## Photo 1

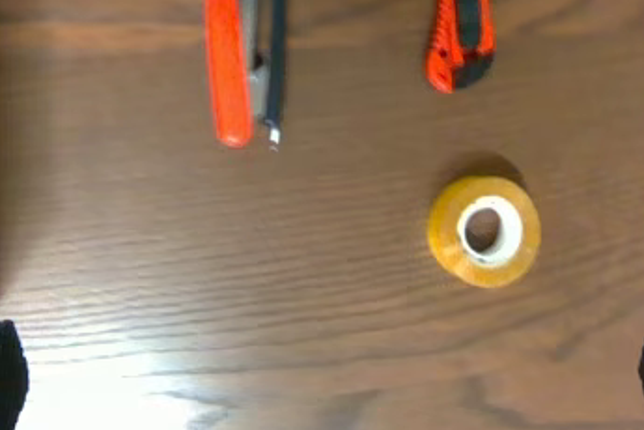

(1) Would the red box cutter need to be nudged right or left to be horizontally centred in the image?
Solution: left
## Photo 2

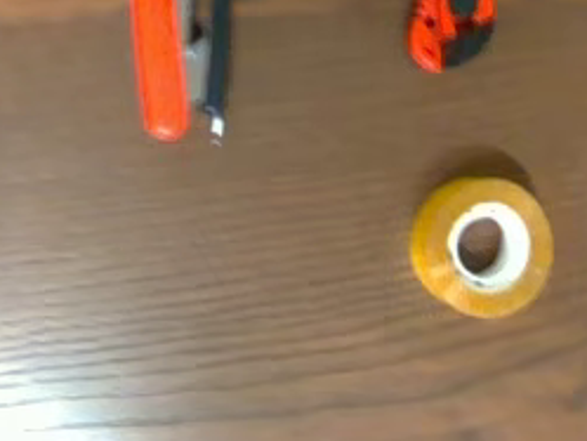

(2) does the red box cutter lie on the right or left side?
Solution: right
